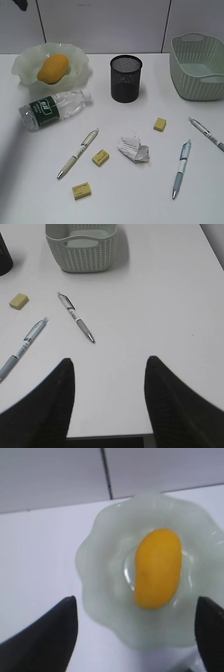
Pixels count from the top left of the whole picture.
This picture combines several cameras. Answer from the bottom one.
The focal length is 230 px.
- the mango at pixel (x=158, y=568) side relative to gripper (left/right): Right.
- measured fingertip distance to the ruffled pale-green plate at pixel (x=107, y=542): 21.8 cm.
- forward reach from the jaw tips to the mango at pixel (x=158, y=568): 17.7 cm.
